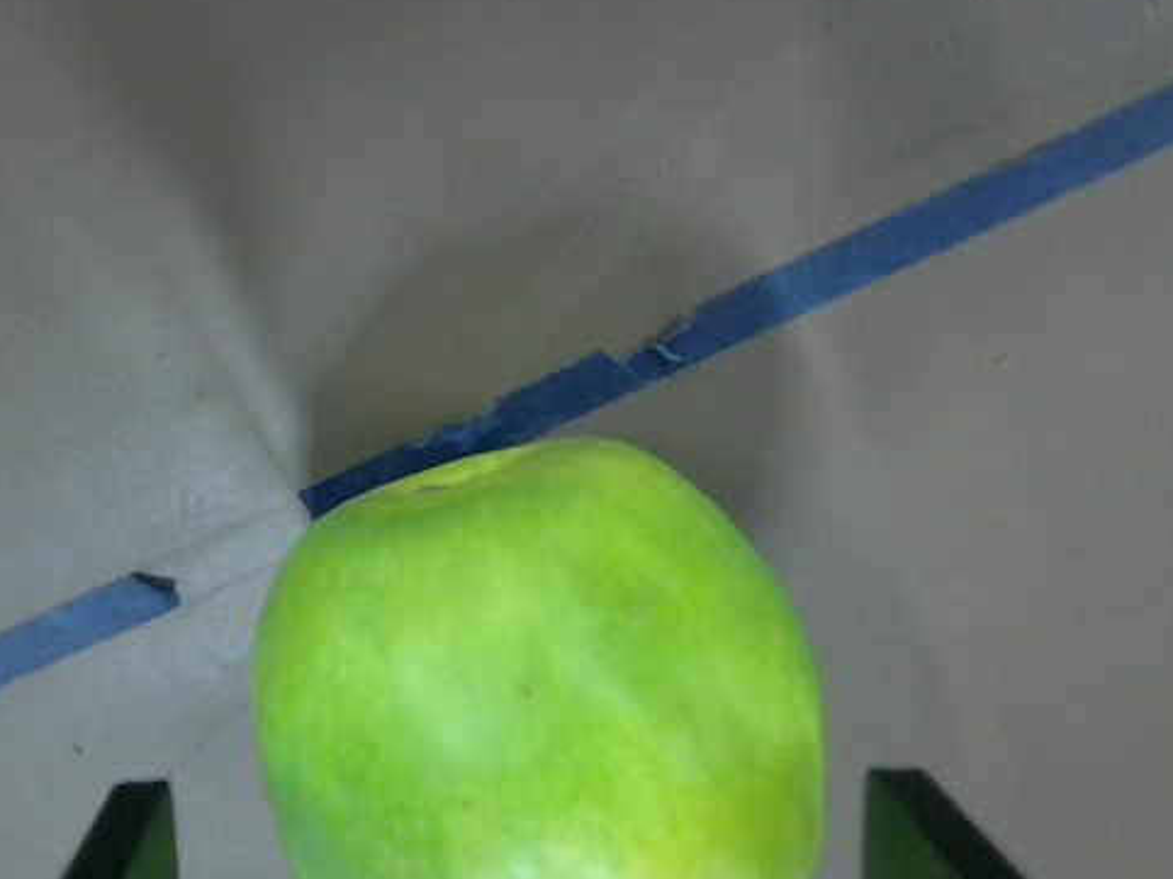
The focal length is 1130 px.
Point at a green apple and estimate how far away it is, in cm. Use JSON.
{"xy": [534, 685], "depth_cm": 13.8}
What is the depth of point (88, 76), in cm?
16.8
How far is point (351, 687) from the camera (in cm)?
14.4
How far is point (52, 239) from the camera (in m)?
0.178
